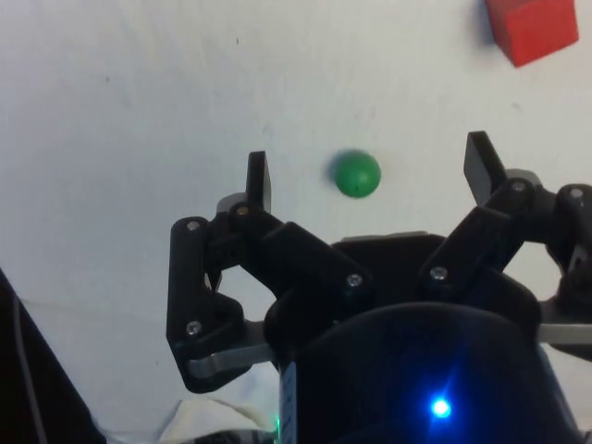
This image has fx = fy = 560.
1. is the ball at (x=356, y=175) thinner than 3 inches across
Write 1 for yes and 0 for no.
1
2. Please tell me the depth of the red cube at (x=534, y=28) as seen from the camera.
16.4 inches
